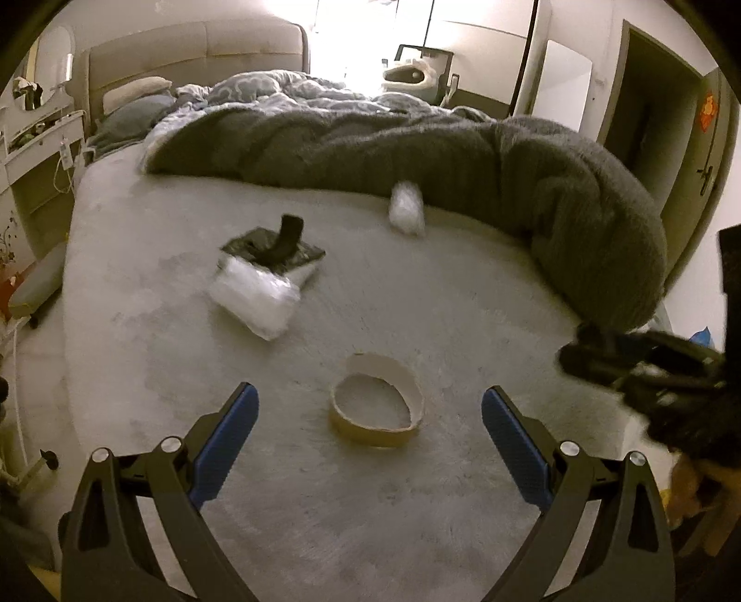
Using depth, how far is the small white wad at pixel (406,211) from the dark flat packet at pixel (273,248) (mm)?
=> 138 mm
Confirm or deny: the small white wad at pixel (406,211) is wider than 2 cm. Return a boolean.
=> true
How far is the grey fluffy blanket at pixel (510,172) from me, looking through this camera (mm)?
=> 254 mm
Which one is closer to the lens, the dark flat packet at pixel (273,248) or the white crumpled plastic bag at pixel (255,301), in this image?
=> the white crumpled plastic bag
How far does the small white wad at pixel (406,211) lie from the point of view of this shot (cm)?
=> 27 cm
